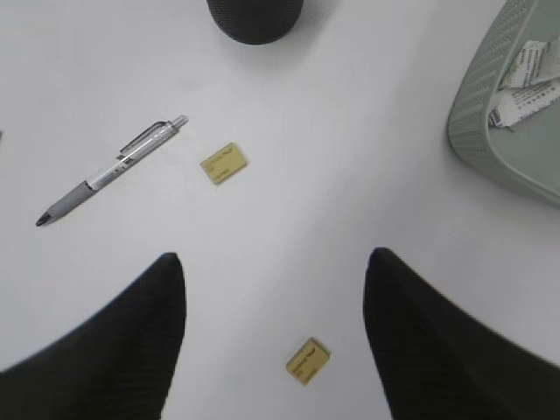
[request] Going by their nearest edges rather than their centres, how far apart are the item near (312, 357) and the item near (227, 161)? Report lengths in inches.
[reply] 5.9
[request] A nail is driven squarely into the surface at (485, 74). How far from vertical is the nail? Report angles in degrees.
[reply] 88
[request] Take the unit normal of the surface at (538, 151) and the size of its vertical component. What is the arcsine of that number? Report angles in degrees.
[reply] 89
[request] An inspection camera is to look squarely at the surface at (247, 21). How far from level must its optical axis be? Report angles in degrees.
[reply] 6
